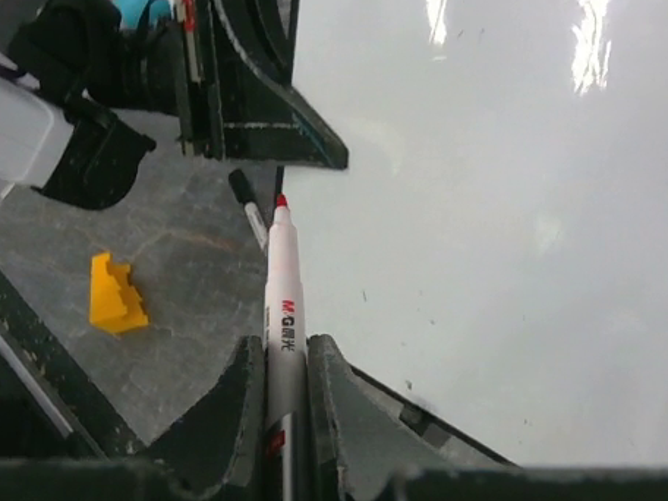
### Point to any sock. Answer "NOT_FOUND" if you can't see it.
NOT_FOUND

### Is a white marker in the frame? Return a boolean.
True

